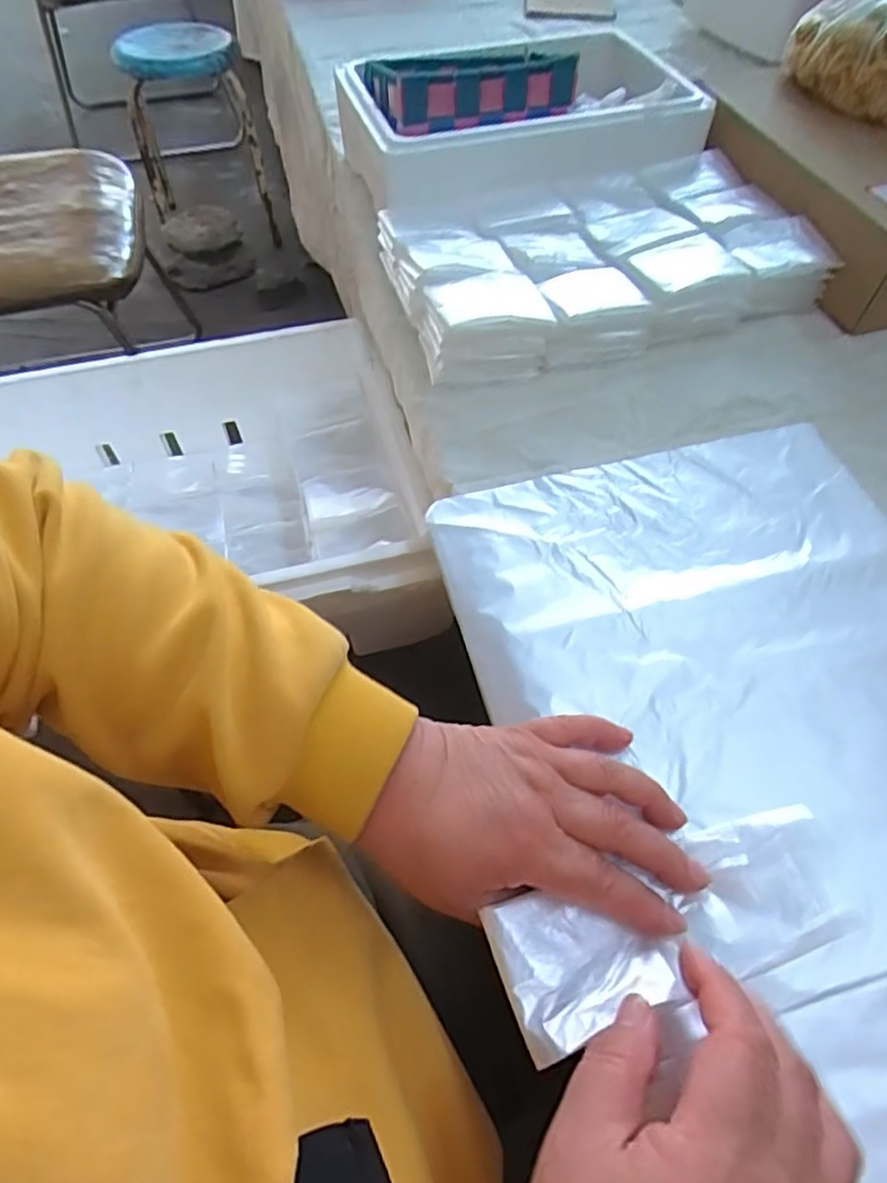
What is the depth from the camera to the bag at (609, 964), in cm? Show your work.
Opposite edges: (503, 989), (824, 862)
Actual size across the view ≈ 16.0 cm
Size in pixels = √((824 − 503)² + (989 − 862)²) = 345 px
Focal length ≈ 660 px
Depth = focal length × actual size / size in pixels = 660 × 16.0 / 345 = 30.6 cm
